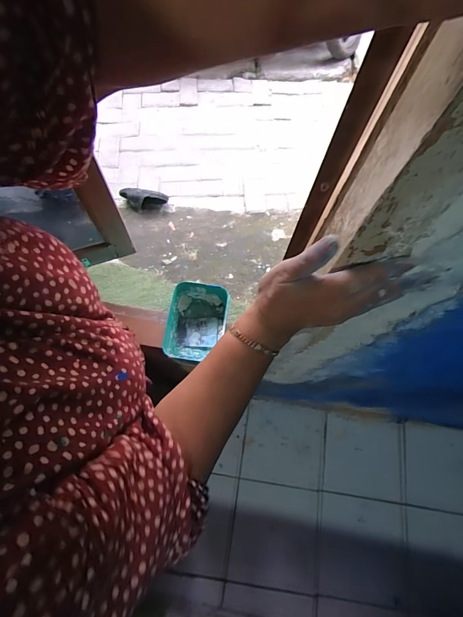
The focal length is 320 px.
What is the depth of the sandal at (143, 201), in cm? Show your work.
Edges: (119, 193), (168, 202)
Actual size ≈ 24.0 cm
Size in pixels = √((168 - 119)² + (202 - 193)²) = 50 px
Depth = focal length · actual size / size in pixels = 320 · 24.0 / 50 = 153.6 cm
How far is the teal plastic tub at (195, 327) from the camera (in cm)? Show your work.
Edges: (203, 283), (188, 362)
Actual size ≈ 20.3 cm
Size in pixels = √((203 - 188)² + (362 - 283)²) = 80 px
Depth = focal length · actual size / size in pixels = 320 · 20.3 / 80 = 81.2 cm
